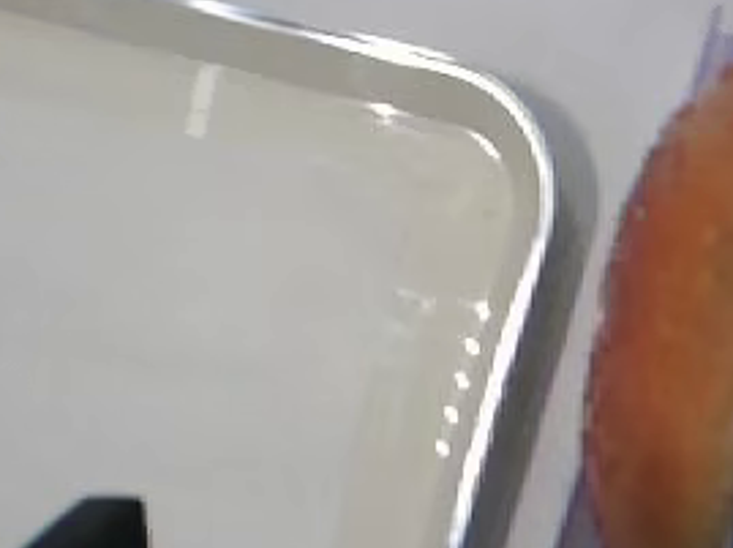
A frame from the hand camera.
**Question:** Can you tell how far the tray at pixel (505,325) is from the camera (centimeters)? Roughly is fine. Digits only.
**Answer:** 29

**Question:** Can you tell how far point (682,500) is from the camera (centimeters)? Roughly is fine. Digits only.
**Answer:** 18

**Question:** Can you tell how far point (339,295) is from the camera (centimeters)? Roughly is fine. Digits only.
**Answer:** 29

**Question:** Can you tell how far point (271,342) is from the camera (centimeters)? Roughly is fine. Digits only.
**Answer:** 30

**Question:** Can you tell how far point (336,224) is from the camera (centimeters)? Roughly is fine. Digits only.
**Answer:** 30

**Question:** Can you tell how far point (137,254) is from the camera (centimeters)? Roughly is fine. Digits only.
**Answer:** 30

